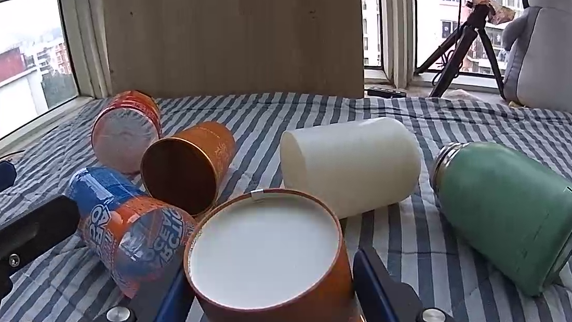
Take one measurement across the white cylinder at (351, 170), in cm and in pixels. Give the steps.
Real size ≈ 6.7 cm
Edges: (345, 122), (358, 213)
Apparent size = √((358 - 345)² + (213 - 122)²) = 92 px
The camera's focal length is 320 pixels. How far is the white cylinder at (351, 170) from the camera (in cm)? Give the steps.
Depth = focal length × real size / apparent size = 320 × 6.7 / 92 = 23.3 cm
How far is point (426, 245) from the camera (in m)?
0.21
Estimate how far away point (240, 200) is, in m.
0.12
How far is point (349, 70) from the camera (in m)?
0.50
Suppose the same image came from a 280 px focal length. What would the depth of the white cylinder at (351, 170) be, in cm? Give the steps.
Depth = focal length × real size / apparent size = 280 × 6.7 / 92 = 20.4 cm
